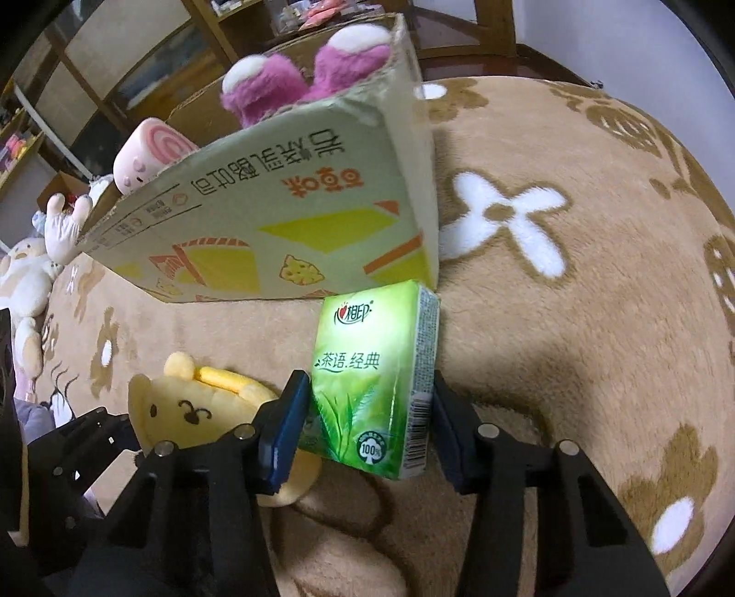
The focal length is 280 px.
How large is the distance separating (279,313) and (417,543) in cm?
15.0

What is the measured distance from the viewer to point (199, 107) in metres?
0.17

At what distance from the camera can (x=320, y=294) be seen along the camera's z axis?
0.511 feet

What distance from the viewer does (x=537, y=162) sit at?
0.15 meters

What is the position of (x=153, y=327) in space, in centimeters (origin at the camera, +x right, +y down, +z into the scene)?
(-19.7, 2.1, 20.8)

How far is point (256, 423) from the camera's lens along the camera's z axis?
0.08 meters

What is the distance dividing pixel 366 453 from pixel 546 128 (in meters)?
0.26

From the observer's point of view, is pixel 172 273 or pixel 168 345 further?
pixel 168 345

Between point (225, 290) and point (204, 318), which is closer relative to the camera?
point (225, 290)

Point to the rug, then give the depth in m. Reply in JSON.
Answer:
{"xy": [574, 345], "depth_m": 0.108}

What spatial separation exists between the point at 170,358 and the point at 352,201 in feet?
0.42

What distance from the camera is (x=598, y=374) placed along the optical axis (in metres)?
0.10

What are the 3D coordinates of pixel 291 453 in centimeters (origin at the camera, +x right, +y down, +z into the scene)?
(-2.5, 4.8, 8.1)

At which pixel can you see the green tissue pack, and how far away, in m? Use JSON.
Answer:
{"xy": [375, 381], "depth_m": 0.097}

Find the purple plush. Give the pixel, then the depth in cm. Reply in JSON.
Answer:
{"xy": [337, 72], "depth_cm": 6.8}

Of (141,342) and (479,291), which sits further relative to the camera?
(141,342)

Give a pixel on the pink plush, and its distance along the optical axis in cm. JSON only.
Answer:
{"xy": [147, 152], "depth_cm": 13.5}

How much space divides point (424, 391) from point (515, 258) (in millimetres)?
88

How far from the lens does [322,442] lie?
102mm

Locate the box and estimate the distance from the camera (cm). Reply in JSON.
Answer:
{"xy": [294, 221], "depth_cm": 9.7}

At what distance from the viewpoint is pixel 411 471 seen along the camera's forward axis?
0.09m

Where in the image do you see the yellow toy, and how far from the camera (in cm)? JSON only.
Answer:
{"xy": [193, 409], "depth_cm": 10.9}

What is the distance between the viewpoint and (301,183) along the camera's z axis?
79 millimetres
